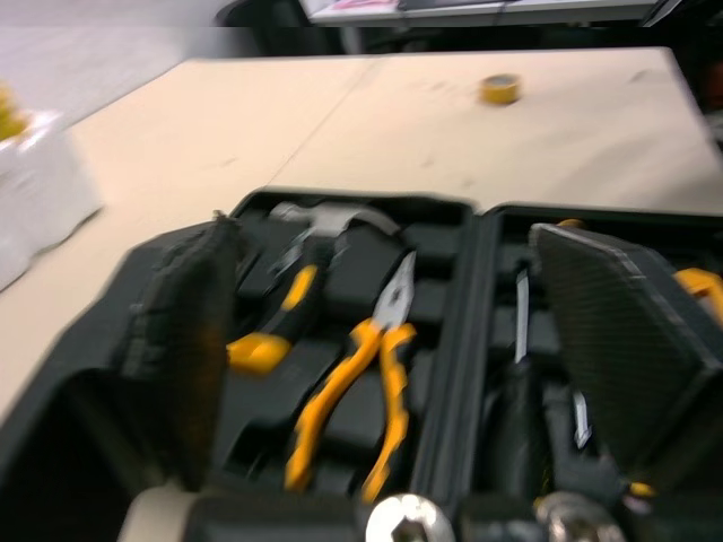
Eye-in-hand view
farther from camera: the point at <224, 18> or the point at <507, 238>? The point at <224, 18>
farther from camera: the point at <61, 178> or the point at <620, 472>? The point at <61, 178>
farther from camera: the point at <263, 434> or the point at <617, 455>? The point at <263, 434>
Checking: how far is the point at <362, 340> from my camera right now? Around 23 cm
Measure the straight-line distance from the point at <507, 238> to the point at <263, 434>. Around 18 cm
